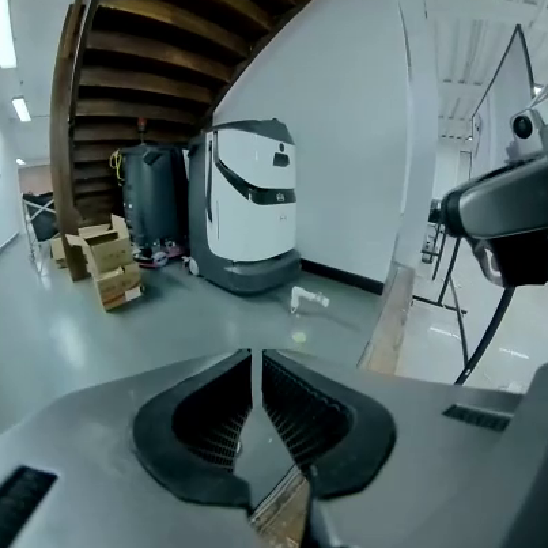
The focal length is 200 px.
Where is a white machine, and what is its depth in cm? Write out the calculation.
Pixel: (242, 210)
Edge pixels: (239, 121), (246, 294)
Size in the image = √((246 - 239)² + (294 - 121)²) = 173 px
True size ≈ 98.8 cm
Depth = focal length · true size / size in the image = 200 · 98.8 / 173 = 114.2 cm
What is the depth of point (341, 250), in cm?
141.6
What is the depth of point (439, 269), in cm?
248.5
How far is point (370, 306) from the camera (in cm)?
120.4
